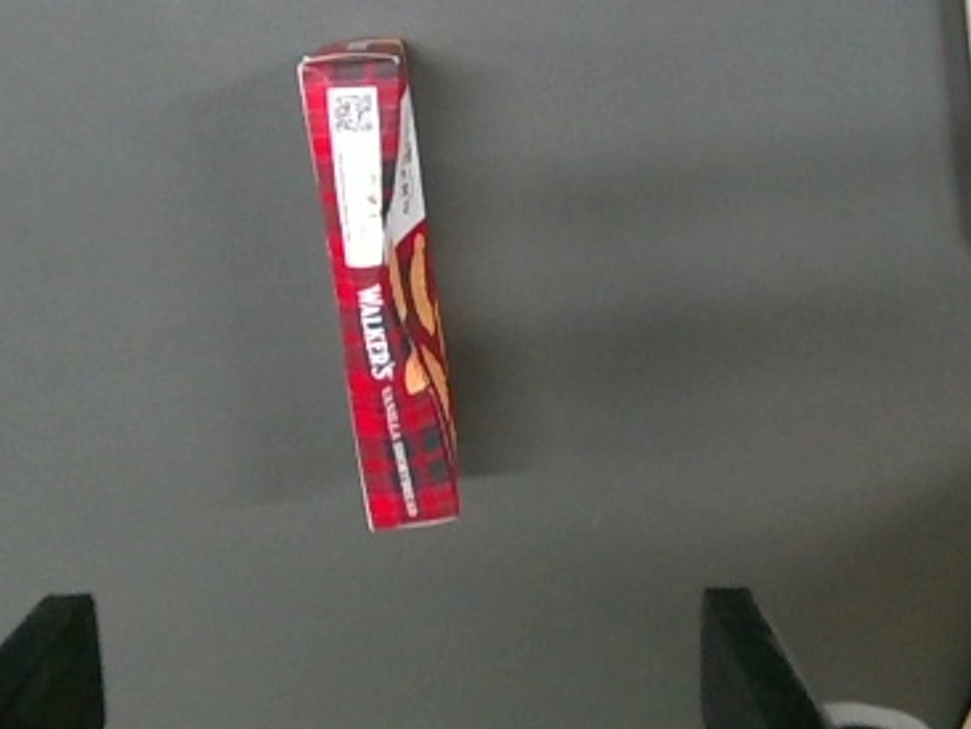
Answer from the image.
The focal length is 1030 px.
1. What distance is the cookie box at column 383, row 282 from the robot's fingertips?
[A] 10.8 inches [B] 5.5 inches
[A] 10.8 inches
